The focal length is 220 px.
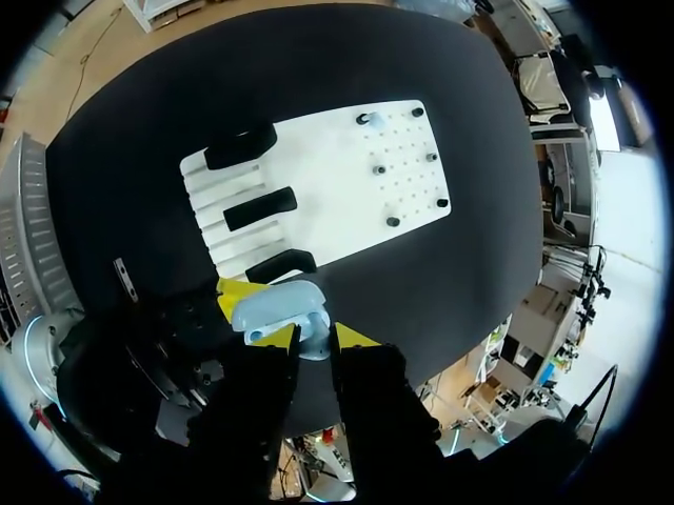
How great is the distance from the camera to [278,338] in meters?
0.087

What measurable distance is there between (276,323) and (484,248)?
1.181ft

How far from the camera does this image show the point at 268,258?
0.736ft

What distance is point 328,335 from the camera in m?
0.101

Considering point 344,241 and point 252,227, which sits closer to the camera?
point 252,227

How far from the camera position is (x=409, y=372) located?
330mm

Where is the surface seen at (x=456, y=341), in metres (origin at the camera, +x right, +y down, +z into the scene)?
(0.254, 0.183, 0.343)

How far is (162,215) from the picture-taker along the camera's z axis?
0.193 metres

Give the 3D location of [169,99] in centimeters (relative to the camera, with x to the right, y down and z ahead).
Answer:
(-17.5, -16.6, 16.5)

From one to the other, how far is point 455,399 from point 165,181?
8.664 feet

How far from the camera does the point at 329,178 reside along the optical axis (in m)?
0.221

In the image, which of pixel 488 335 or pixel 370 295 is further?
pixel 488 335

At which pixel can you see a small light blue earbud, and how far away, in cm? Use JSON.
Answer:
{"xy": [314, 345], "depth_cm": 9.8}

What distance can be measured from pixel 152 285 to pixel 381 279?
282 mm

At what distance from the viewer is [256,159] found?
0.201 metres

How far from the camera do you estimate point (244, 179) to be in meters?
0.202

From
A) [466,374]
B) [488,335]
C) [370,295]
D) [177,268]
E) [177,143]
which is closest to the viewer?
[177,143]

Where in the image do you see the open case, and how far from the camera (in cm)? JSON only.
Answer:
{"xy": [276, 307], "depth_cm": 10.2}

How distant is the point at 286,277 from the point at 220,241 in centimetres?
7.9
